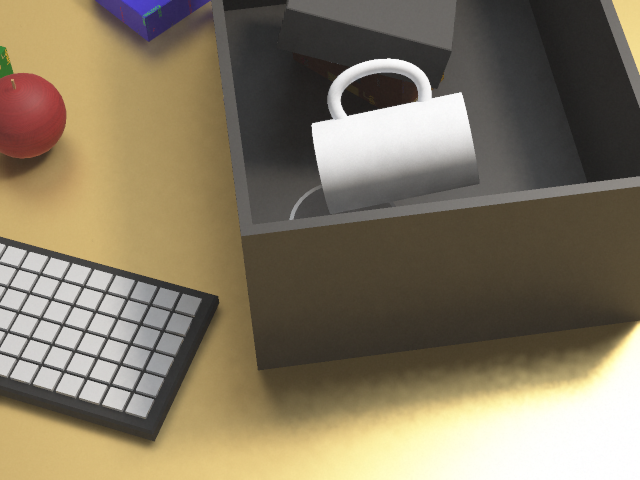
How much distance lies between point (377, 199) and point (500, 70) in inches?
11.00

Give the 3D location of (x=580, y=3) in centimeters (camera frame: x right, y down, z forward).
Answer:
(20.8, -18.9, 113.0)

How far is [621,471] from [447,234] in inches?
8.63

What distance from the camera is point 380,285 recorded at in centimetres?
101.4

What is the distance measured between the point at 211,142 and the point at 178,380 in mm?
247

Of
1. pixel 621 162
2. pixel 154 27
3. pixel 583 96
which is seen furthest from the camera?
pixel 154 27

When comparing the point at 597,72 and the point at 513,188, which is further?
the point at 513,188

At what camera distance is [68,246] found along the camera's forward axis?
1.160 meters

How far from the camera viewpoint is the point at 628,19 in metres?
1.297

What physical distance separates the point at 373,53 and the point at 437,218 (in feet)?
0.684

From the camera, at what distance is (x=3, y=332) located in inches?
42.93

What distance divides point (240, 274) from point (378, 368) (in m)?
0.141

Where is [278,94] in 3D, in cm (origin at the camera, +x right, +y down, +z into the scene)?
(-3.7, -12.8, 125.0)

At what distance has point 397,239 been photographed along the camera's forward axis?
3.193 ft

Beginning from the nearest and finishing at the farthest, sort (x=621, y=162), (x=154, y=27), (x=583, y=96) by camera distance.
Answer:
(x=621, y=162), (x=583, y=96), (x=154, y=27)

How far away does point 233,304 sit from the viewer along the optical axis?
3.675ft

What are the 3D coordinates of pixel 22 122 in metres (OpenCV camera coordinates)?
(-0.245, -0.097, 1.168)

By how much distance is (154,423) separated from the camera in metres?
1.041

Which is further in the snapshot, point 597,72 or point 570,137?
point 570,137

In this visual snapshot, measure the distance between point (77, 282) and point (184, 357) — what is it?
0.369ft

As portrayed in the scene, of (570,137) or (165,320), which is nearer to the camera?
(165,320)

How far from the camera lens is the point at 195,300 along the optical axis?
110.3 centimetres

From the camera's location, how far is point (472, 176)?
3.370ft
